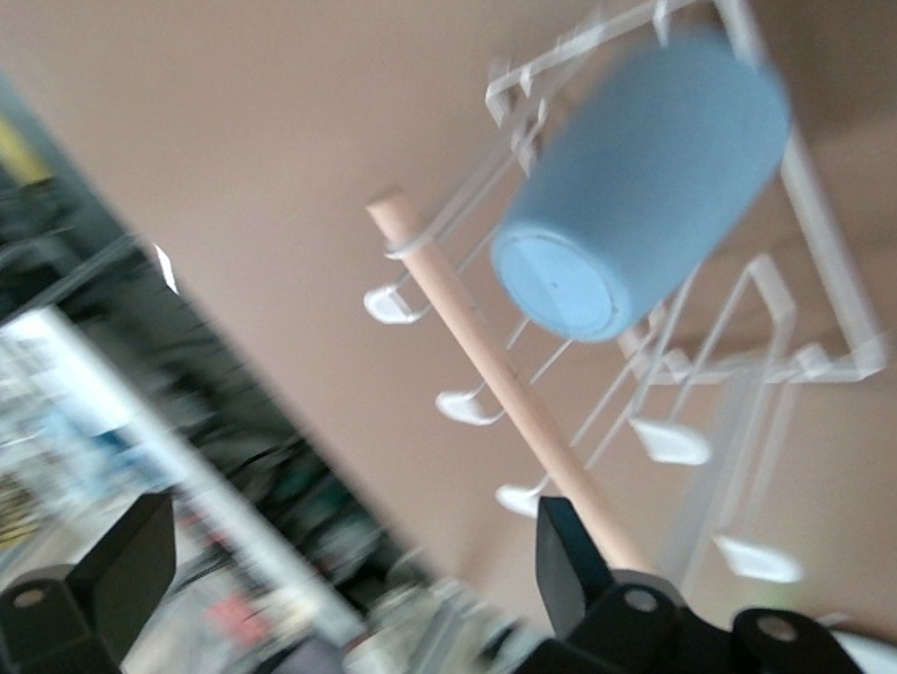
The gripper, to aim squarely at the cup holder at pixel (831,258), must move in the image up.
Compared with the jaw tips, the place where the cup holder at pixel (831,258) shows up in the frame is higher.
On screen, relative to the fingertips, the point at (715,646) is lower.
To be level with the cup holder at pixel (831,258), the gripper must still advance 0.147 m.
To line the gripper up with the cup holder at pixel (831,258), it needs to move 0.228 m to the right.
